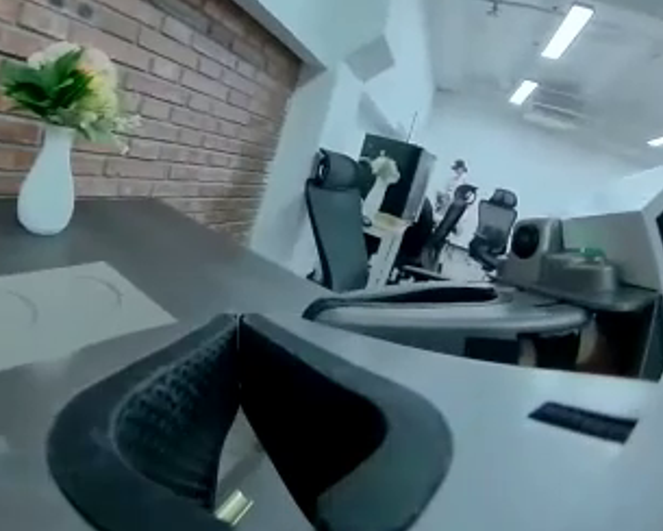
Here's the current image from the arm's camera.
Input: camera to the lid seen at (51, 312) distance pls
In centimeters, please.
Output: 26.5 centimeters
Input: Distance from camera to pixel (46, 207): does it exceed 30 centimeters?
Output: yes
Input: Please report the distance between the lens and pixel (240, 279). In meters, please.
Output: 0.647 meters
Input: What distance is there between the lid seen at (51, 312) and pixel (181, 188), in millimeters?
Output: 792 millimeters
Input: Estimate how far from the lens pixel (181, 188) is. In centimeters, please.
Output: 96.7 centimeters
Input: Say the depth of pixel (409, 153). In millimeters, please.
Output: 1923 millimeters
